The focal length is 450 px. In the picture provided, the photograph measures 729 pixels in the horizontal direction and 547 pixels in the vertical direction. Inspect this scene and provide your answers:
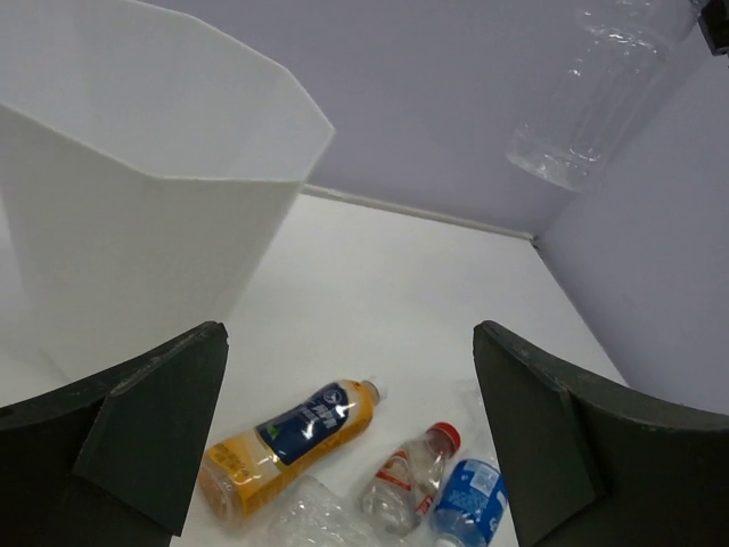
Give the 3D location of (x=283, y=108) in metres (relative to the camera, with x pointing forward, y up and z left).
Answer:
(0.375, 0.144, 0.072)

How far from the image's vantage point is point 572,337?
0.841 metres

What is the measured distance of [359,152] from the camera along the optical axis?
2.550 feet

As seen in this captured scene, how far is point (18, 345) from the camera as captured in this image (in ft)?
1.322

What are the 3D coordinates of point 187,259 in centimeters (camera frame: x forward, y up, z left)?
(26.1, 1.2, 10.6)

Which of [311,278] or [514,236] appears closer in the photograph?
[311,278]

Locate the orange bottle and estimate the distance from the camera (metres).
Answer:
[285,439], 0.395 metres

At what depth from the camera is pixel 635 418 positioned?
67 mm

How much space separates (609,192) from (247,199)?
92.7 centimetres

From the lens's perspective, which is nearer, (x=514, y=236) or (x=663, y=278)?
(x=663, y=278)

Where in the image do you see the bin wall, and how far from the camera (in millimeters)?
(137, 262), 253 millimeters

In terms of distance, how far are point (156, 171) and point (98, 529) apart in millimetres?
388

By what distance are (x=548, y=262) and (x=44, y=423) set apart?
3.644 feet

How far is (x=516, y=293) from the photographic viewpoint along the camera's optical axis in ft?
2.814

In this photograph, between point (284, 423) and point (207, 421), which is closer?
point (207, 421)

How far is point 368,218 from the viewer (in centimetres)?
80.8

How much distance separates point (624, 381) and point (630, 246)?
0.271 m

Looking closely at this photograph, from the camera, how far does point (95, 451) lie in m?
0.079

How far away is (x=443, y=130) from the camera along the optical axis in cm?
78.6
